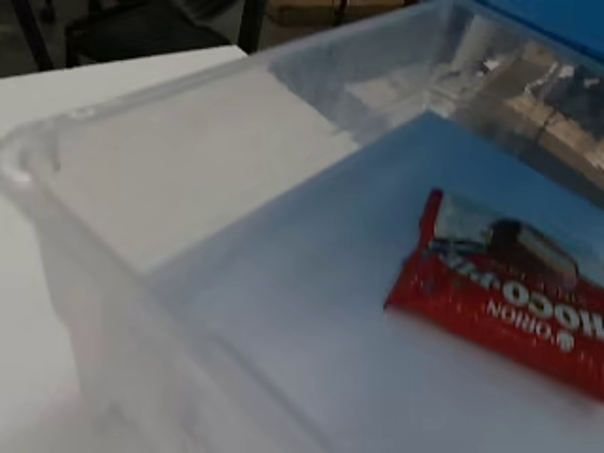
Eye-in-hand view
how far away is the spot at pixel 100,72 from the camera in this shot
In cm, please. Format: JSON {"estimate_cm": 60.3}
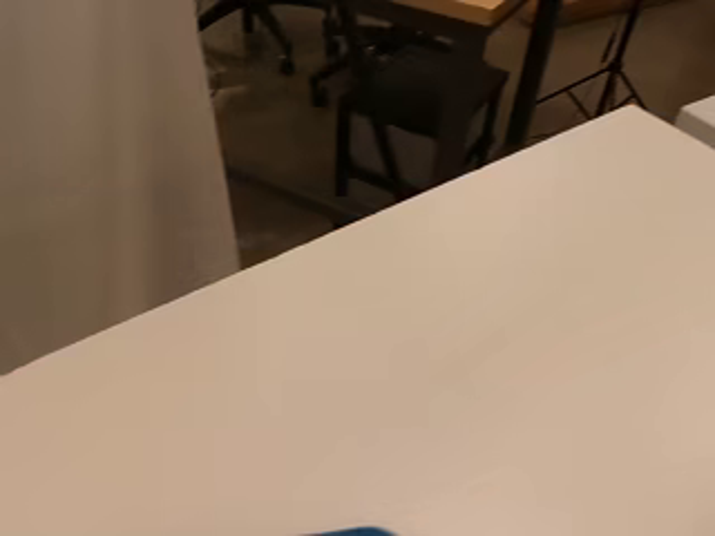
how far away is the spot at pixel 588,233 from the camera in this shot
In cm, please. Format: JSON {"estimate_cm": 57.2}
